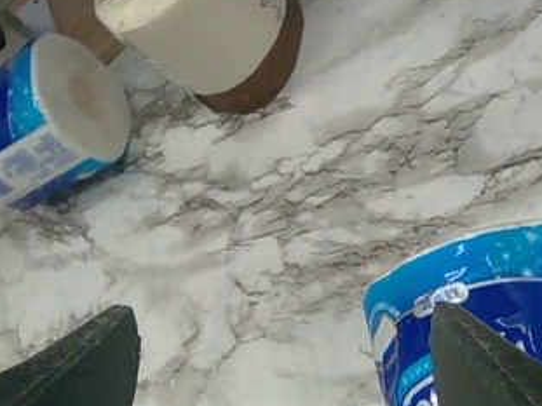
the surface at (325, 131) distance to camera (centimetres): 48
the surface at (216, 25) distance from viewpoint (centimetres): 46
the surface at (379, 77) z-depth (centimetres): 47
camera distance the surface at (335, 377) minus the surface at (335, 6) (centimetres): -12
